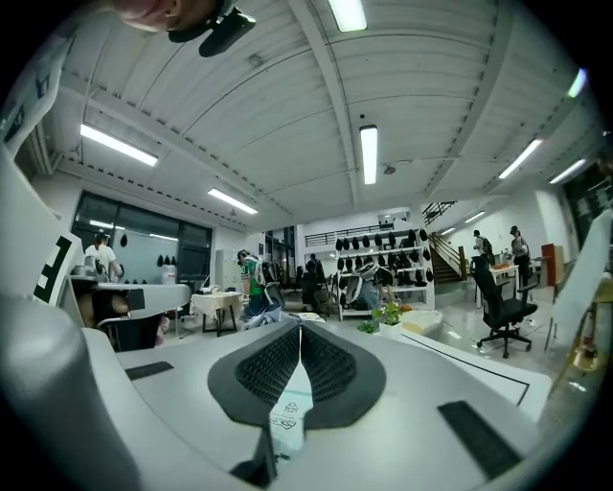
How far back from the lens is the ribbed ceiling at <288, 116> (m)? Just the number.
1.37

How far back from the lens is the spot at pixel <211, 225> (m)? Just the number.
3.79

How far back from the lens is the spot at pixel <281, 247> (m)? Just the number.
5.81

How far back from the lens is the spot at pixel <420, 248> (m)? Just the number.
2.47

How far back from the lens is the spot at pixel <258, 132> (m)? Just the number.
1.56

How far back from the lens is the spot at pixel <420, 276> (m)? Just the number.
2.33

